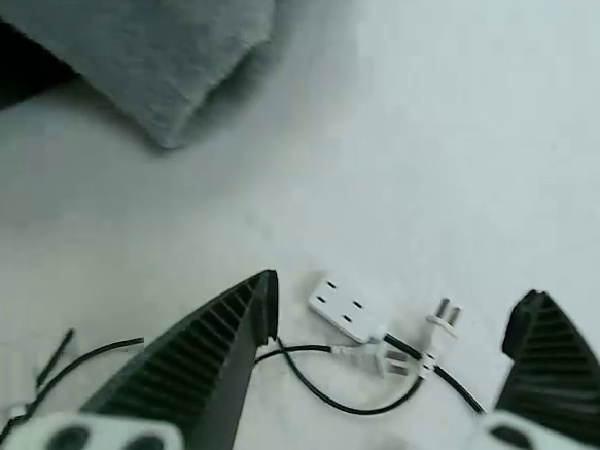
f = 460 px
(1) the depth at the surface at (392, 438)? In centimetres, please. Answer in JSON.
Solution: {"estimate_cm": 30.8}
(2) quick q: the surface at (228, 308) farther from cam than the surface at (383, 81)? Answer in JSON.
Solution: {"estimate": false}
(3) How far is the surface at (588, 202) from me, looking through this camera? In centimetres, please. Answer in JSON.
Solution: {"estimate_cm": 31.5}
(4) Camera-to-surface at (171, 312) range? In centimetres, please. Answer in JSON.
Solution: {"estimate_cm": 35.7}
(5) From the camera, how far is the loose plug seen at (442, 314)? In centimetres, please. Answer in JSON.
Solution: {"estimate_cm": 31.7}
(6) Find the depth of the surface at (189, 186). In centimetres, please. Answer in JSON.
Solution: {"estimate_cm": 37.3}
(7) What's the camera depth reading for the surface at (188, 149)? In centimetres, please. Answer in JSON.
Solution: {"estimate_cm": 37.8}
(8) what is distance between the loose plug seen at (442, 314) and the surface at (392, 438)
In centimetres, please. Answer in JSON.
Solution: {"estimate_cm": 8.7}
